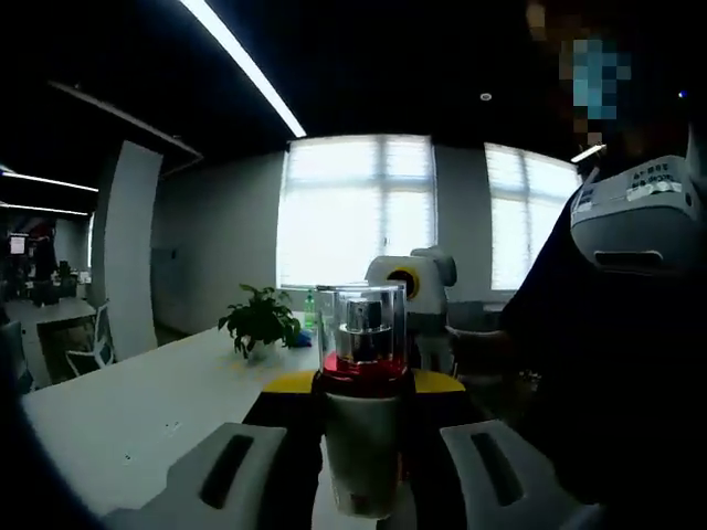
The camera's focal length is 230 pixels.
The distance between the lens and the potted plant near (x=261, y=321) is 3ft.
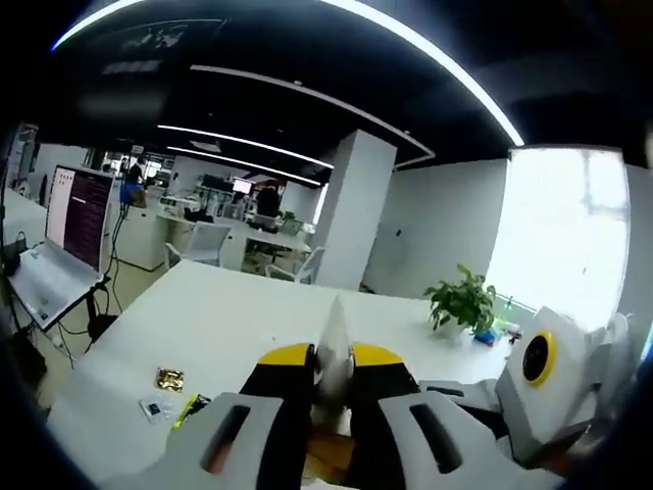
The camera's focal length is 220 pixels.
The distance between the lens and the potted plant near (x=464, y=299) is 3ft.
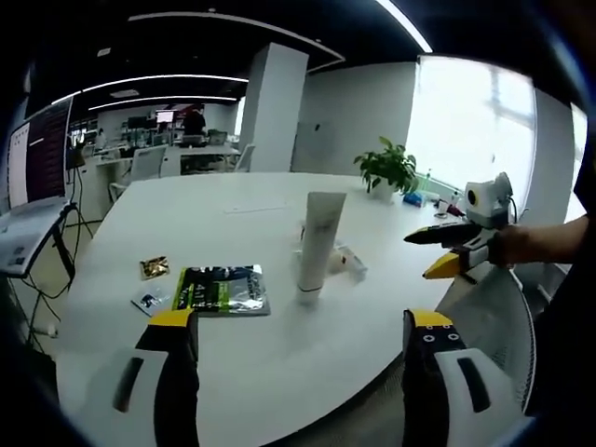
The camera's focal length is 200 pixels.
The distance between the lens and the white tube near (x=317, y=244) is 1ft.
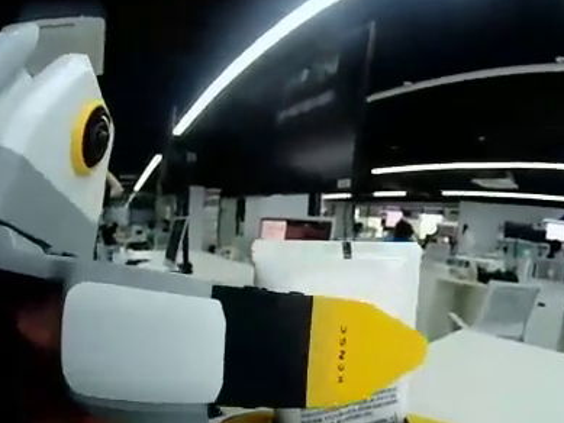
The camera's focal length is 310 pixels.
The distance between the lens and the surface at (x=245, y=116) is 3ft.
